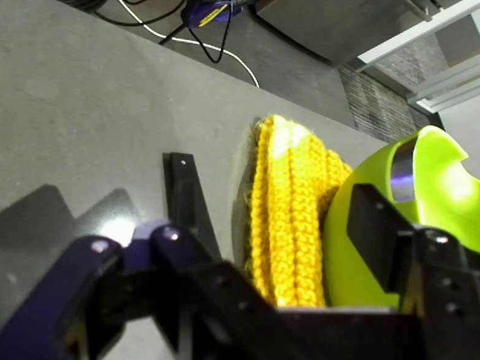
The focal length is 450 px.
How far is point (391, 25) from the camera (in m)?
2.701
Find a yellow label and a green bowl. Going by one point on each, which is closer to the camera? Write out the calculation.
Yellow label: at (216, 12), depth ~ 63.8 cm
Green bowl: at (413, 170), depth ~ 25.7 cm
Compare the depths: 25.7 < 63.8
Answer: green bowl
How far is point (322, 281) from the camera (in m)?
0.272
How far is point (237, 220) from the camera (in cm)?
28.0
